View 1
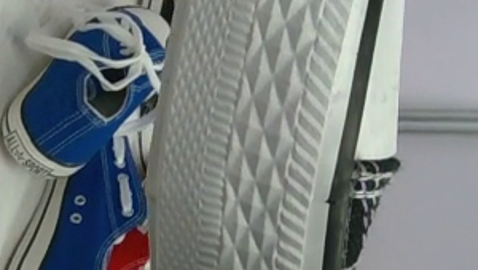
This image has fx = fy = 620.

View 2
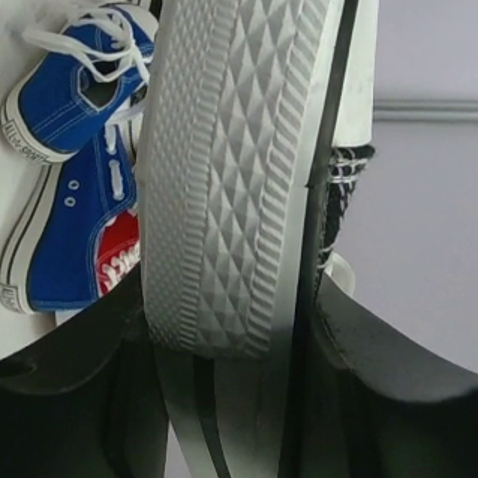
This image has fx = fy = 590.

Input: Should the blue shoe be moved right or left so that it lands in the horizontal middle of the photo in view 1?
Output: Right.
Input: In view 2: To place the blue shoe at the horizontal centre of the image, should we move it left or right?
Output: Right.
